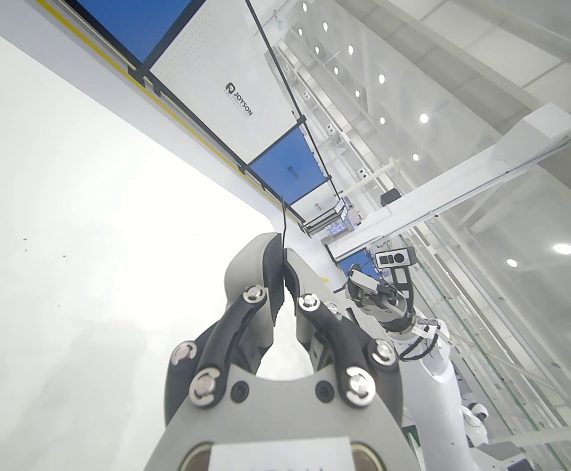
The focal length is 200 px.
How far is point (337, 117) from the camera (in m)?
4.937
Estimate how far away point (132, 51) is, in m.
1.539
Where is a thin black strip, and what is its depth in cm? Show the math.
Location: (302, 120)
Edges: (251, 165), (305, 117)
Size in the image = √((305 − 251)² + (165 − 117)²) = 72 px
Real size ≈ 84.5 cm
Depth = focal length × real size ÷ size in the image = 200 × 84.5 ÷ 72 = 234.7 cm
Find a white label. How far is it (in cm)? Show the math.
Location: (316, 453)
Edges: (211, 453), (351, 453)
Size in the image = 351 − 211 = 140 px
Real size ≈ 3.3 cm
Depth = focal length × real size ÷ size in the image = 200 × 3.3 ÷ 140 = 4.7 cm
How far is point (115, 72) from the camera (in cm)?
143.5
